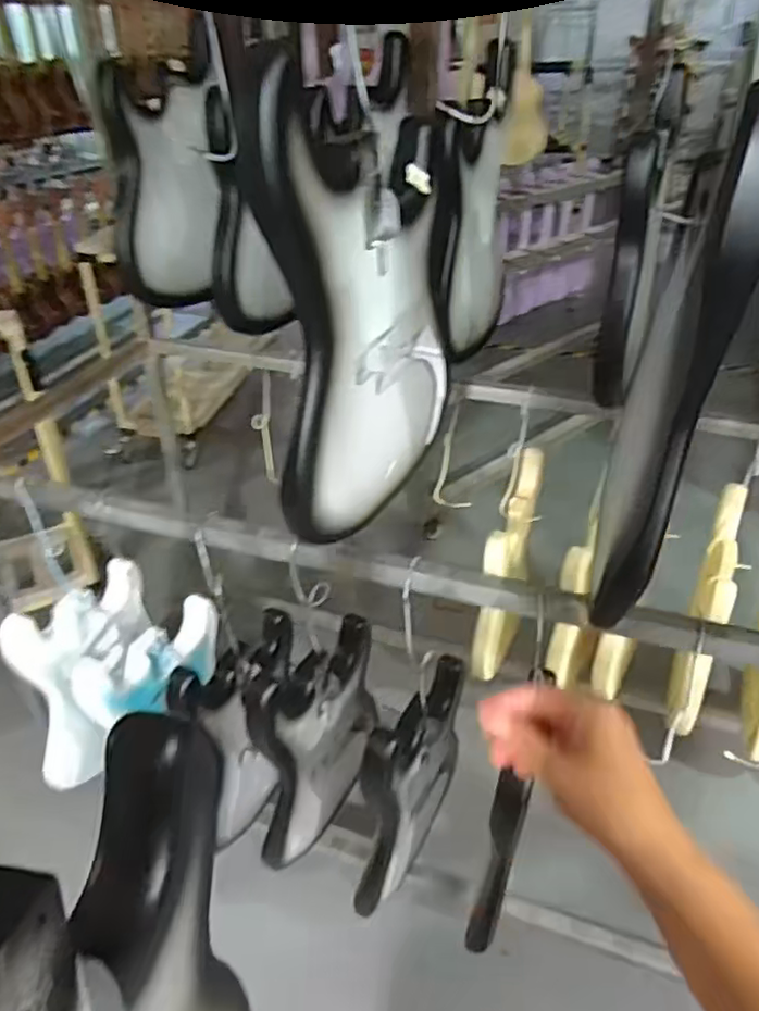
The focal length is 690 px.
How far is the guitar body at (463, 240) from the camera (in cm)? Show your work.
Edge pixels: (465, 122), (463, 361)
Real span ≈ 39.1 cm
Apparent span = √((465 − 463)² + (361 − 122)²) = 239 px
Depth = focal length × real span ÷ apparent span = 690 × 39.1 ÷ 239 = 112.9 cm
